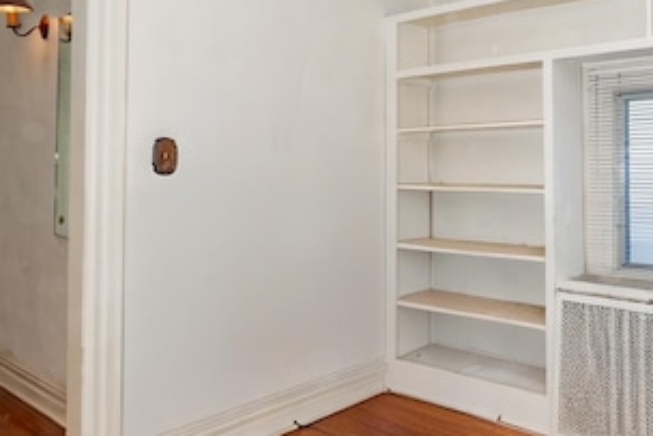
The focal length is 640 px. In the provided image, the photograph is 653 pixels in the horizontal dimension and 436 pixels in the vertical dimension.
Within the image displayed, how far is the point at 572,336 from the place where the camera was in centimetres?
286

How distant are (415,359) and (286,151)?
4.63ft

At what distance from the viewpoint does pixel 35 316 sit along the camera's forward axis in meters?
3.87

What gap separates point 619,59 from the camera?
290 cm

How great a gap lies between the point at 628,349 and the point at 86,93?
2437 mm

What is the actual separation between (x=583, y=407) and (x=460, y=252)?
945 millimetres

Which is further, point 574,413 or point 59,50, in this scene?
point 59,50

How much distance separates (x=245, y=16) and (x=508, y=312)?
193 centimetres

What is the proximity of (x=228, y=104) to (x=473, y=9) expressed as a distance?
1.37m

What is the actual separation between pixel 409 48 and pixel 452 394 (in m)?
1.94

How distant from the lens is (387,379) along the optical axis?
146 inches

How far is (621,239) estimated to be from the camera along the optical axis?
3.12m

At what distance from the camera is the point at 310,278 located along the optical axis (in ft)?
10.9

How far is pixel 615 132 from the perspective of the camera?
10.1ft

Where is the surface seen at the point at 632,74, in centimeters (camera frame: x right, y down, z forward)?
(153, -71, 295)

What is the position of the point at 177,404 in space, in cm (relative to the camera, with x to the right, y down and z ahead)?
(-59, 77, 287)

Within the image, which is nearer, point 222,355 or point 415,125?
point 222,355

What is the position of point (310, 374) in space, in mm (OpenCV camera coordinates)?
(-56, 786, 3360)

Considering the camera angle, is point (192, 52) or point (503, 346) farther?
point (503, 346)

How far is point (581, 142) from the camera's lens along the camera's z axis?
10.2 feet

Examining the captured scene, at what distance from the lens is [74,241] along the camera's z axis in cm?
263
